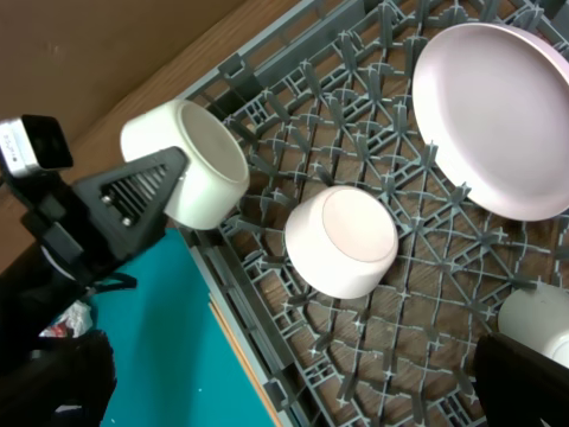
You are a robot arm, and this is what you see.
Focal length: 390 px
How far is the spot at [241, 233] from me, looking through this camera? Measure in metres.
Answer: Close to 0.508 m.
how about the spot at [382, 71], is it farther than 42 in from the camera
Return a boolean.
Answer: False
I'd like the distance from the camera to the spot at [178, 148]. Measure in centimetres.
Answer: I'd say 28.0 cm.
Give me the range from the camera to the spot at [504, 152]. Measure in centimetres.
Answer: That's 34.7 cm.
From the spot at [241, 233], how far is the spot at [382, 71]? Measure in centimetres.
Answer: Somewhere around 27.0 cm.
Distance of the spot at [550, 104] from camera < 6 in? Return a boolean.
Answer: False
